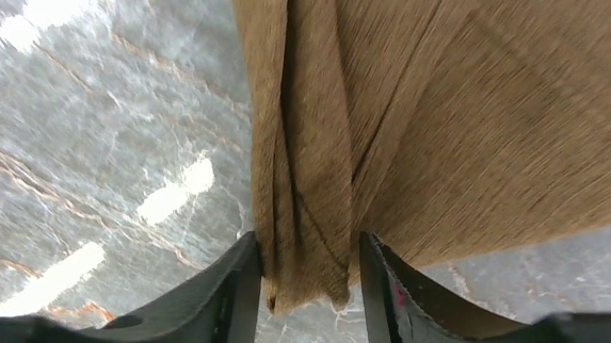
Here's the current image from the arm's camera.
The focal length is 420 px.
- gripper advance to level with the brown cloth seen at (453, 81): 3.4 centimeters.
- the brown cloth seen at (453, 81) left-right offset: 4.8 centimeters right.
